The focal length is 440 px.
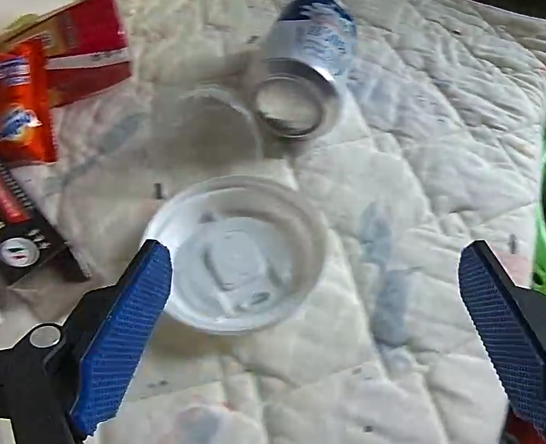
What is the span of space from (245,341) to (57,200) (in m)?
0.150

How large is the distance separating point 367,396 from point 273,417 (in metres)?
0.045

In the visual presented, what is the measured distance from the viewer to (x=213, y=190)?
0.843 feet

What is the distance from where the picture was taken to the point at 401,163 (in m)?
0.282

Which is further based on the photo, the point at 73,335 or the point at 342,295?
the point at 342,295

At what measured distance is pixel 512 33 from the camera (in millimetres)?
382

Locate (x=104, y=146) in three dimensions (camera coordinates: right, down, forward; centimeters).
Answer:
(-11.8, -4.8, 28.9)

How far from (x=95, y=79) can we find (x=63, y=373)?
28.0 cm

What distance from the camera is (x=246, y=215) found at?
0.250 metres

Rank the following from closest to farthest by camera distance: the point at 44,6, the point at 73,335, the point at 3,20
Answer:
the point at 73,335, the point at 3,20, the point at 44,6

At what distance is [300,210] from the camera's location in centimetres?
24.4

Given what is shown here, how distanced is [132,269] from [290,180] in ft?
0.587

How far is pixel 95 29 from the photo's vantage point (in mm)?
277

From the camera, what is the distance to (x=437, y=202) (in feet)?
0.860

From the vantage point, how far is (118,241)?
0.245 m

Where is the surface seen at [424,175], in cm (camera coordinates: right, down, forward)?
(9.9, -2.9, 27.5)

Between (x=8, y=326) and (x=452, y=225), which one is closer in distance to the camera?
(x=8, y=326)

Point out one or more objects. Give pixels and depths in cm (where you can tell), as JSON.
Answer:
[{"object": "clear cup", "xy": [215, 114]}, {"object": "blue-and-silver can", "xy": [307, 69], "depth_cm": 24.5}, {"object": "black box", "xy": [15, 233], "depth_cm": 22.1}, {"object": "white quilted cloth", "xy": [312, 419], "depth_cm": 18.9}, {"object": "white plastic lid", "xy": [241, 255], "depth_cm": 23.6}, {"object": "red carton", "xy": [84, 48], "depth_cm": 27.5}]
